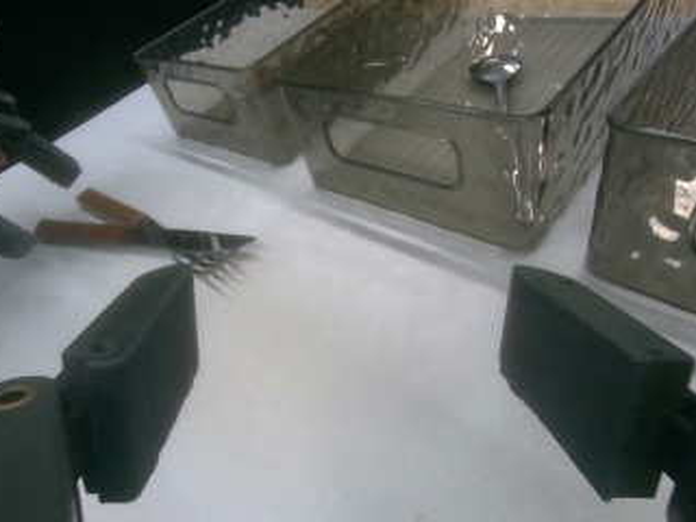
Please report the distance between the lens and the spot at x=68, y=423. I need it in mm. 59 mm
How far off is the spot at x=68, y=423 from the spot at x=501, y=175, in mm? 193 mm
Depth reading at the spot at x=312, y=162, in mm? 299 mm
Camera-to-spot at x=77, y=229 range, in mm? 332 mm
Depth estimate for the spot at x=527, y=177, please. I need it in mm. 209 mm
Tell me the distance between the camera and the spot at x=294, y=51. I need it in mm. 310 mm
